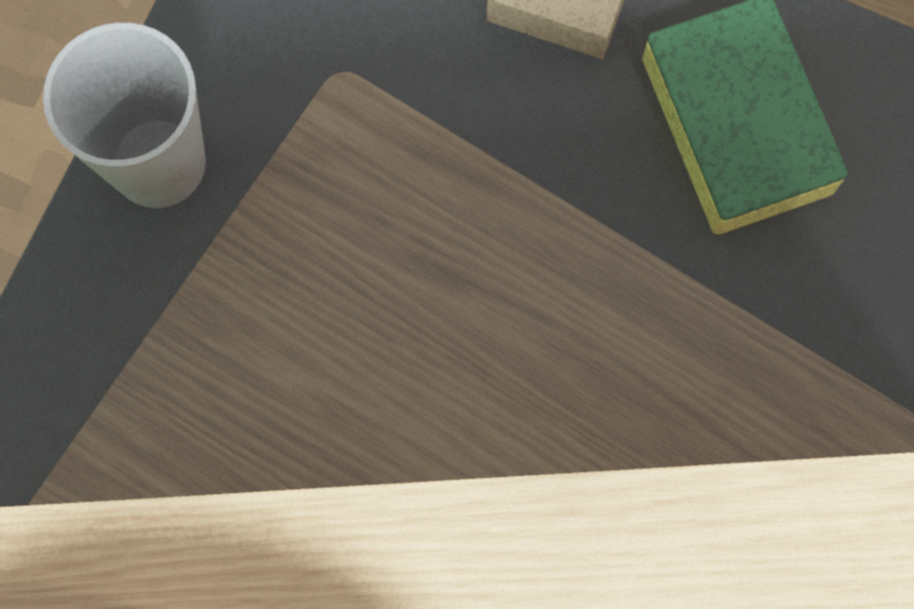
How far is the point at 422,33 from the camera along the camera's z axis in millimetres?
902

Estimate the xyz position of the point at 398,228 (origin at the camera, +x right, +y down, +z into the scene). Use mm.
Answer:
(-31, -40, 876)

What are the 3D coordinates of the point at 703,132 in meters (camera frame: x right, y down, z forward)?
(0.125, -0.088, 0.854)

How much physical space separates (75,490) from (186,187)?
0.164 m

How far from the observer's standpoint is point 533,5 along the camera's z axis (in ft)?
2.863

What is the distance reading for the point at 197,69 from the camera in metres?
0.898

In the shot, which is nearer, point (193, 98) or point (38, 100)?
point (193, 98)

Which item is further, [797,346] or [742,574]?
[797,346]

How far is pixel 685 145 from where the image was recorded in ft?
2.848

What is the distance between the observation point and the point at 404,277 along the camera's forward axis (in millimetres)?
870

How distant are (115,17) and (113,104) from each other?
97.2cm

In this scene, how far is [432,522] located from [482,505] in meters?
0.013

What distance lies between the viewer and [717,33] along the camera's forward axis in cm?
86.7

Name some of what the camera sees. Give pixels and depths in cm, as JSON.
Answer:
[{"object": "sponge", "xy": [743, 114], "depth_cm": 85.6}]

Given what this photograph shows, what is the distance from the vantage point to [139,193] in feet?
2.764

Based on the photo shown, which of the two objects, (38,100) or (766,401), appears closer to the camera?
(766,401)

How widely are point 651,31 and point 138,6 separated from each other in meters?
1.006

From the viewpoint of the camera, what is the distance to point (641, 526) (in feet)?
1.415
